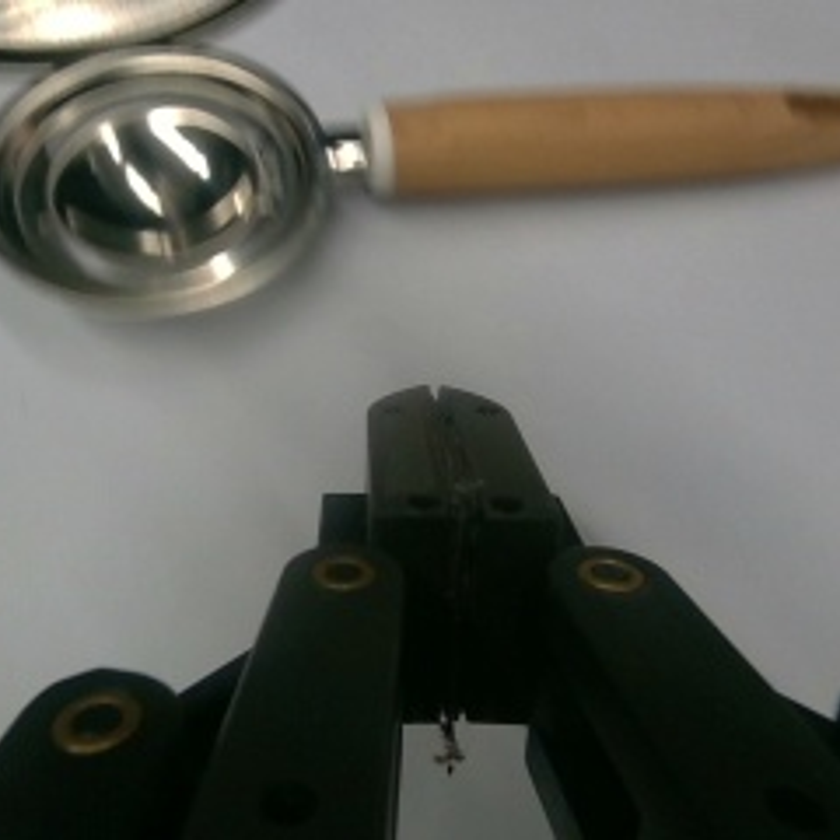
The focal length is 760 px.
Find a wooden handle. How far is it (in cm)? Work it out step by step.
Position in the image: (484, 145)
Endpoints: (631, 91), (635, 182)
Apparent span = sqrt((635 - 631)^2 + (182 - 91)^2) = 91 px
Physical span: about 1.9 cm
Depth = focal length * physical span / apparent span = 760 * 1.9 / 91 = 15.9 cm
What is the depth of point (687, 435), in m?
0.150
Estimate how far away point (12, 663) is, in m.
0.129
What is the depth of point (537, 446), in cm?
14.8
